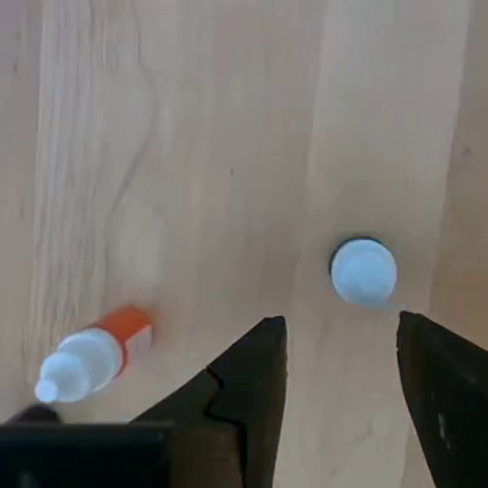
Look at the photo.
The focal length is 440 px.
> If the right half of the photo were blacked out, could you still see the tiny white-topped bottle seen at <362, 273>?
No.
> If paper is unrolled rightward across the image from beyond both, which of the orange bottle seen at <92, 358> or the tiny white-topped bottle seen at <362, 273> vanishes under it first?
The orange bottle.
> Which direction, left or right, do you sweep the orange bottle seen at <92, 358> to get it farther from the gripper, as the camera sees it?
Left.
